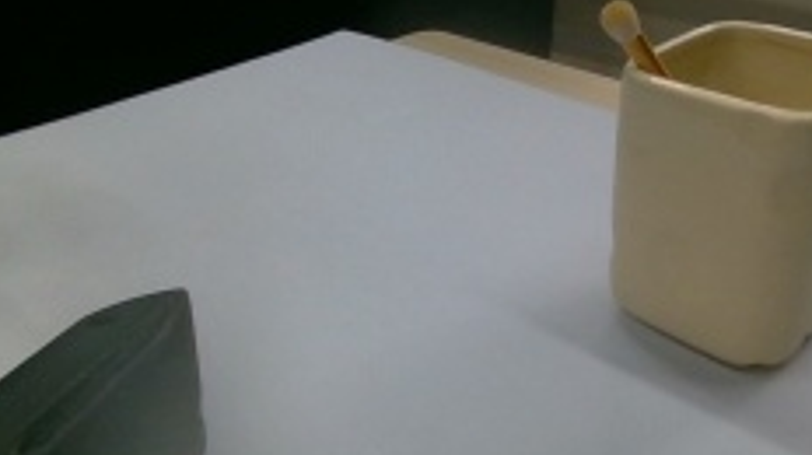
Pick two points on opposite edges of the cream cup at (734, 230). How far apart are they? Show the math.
Real size ≈ 13.5 cm
Opposite edges: (711, 355), (773, 25)
Size in the image = sqrt((773 - 711)^2 + (355 - 25)^2) = 336 px
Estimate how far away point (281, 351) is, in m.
0.320
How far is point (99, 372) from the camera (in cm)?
6.5
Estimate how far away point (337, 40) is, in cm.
67.1
